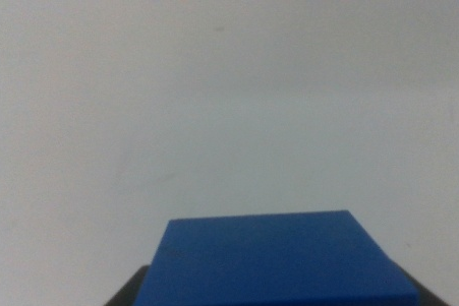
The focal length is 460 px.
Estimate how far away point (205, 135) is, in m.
0.211
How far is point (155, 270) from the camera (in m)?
0.105
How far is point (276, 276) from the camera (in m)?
0.097
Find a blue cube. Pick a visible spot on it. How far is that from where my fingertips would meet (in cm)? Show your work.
Where the fingertips would meet: at (277, 295), depth ≈ 11.9 cm
Blue cube: at (273, 285), depth ≈ 9.3 cm
Forward = object depth − fingertip depth = 9.3 − 11.9 = -2.6 cm
Right of the fingertips ≈ -0.2 cm
Down from the fingertips ≈ -0.8 cm
Straight-line distance = √(forward² + right² + down²) = √((-2.6)² + (-0.2)² + (-0.8)²) = 2.7 cm
